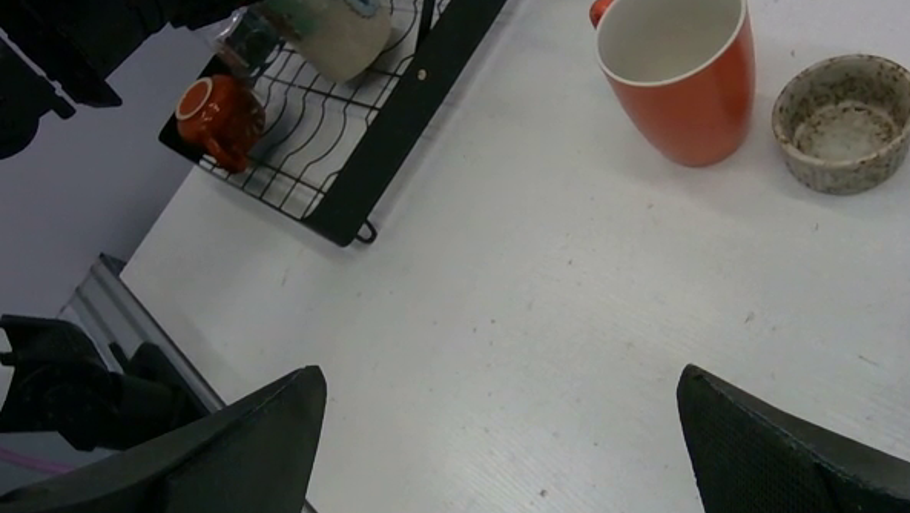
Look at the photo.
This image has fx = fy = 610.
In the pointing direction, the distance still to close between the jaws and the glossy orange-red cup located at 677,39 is 262 mm.
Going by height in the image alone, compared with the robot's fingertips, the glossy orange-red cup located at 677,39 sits higher.
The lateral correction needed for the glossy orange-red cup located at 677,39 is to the right.
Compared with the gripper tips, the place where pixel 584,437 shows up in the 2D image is lower.
